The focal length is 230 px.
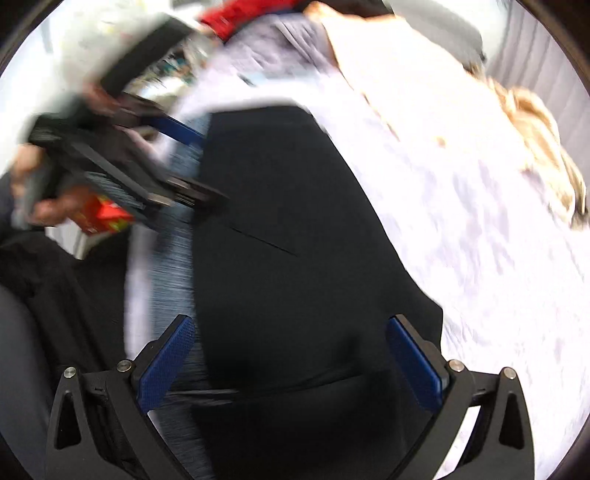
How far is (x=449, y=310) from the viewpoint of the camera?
158mm

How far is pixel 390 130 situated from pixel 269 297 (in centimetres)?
30.4

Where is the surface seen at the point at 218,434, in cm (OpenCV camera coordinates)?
(-4.7, 12.2, 11.3)

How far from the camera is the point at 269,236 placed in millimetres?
183

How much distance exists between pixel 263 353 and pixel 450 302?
16.3cm

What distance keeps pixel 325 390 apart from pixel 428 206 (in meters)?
0.212

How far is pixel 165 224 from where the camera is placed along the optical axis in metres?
0.192

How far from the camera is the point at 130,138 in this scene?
0.115 meters

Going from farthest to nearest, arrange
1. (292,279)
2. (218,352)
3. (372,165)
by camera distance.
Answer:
(372,165)
(292,279)
(218,352)

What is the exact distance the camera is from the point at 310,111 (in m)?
0.297

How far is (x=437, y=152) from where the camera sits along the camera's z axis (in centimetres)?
26.8

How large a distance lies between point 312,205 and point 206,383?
16.7 cm

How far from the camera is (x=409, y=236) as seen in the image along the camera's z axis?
0.636 ft

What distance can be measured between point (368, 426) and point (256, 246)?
0.525 ft

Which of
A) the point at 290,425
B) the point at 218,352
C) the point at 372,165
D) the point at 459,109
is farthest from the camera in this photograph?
the point at 459,109

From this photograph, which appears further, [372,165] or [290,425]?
[372,165]

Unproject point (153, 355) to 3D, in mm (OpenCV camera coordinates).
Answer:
(-53, 40, 72)

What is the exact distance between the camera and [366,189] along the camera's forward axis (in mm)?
219

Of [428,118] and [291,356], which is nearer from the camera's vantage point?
[291,356]

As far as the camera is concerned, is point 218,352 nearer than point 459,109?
Yes

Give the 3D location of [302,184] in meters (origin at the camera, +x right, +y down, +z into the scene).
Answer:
(0.013, -0.066, 0.210)

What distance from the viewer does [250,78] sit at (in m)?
0.368

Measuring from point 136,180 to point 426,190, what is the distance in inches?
11.33
